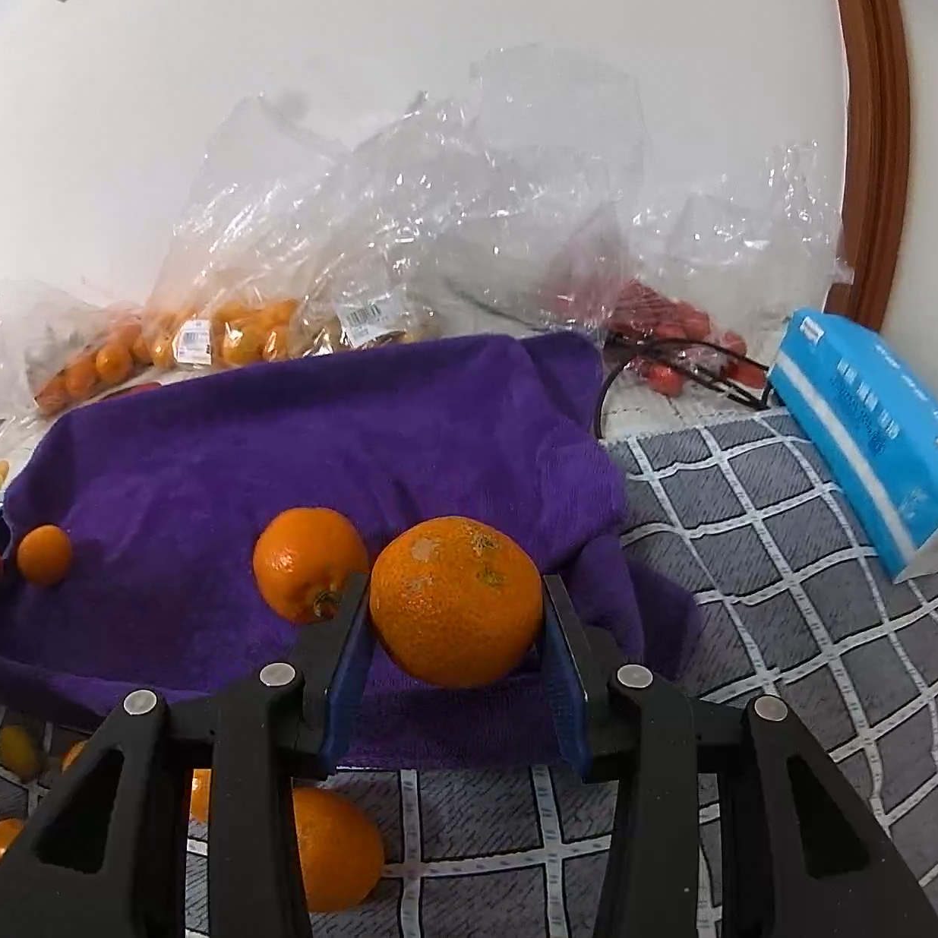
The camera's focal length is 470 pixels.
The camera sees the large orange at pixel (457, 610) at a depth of 9.2 centimeters.
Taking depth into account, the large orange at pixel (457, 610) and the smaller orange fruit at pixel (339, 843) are 7.6 centimeters apart.
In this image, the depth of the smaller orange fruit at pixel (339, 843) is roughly 9.0 centimeters.
